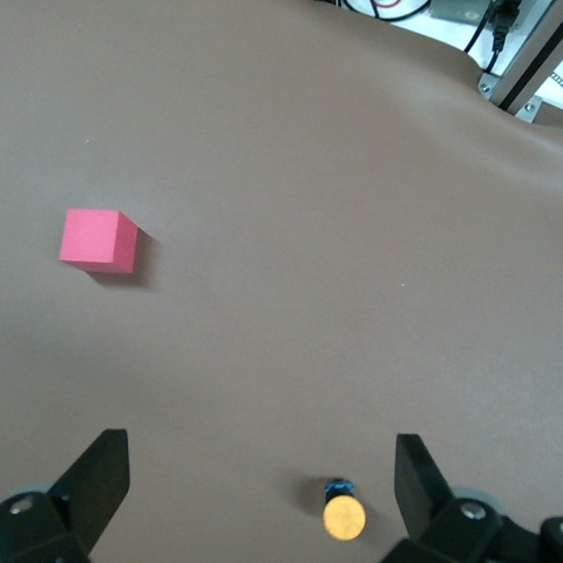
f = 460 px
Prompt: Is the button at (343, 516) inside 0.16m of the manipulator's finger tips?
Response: no

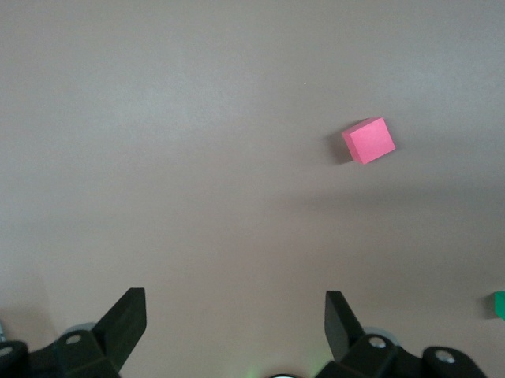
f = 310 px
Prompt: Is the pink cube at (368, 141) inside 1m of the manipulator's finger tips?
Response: yes

